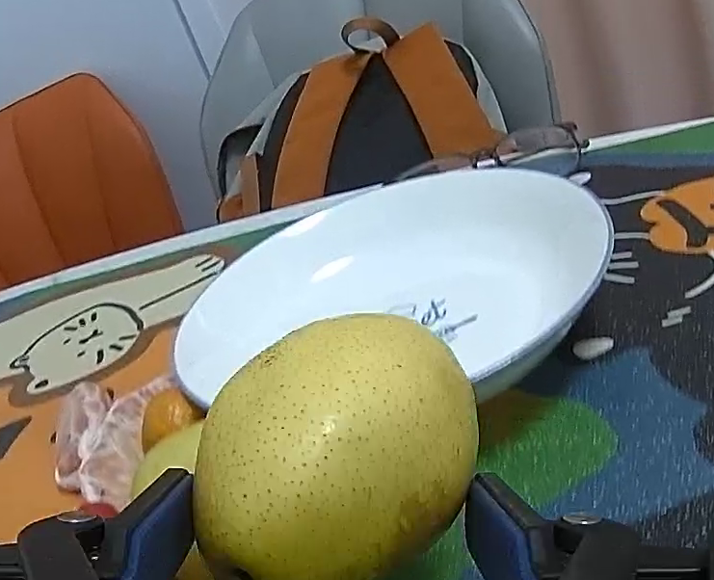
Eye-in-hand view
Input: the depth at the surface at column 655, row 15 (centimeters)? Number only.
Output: 137.5
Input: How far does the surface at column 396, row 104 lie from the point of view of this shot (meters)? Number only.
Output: 0.772
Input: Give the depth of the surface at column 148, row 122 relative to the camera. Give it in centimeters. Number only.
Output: 117.9
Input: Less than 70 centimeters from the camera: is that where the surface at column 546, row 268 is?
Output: yes
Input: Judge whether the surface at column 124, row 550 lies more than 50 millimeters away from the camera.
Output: yes
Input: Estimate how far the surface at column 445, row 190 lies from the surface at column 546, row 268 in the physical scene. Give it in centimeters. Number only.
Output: 9.2
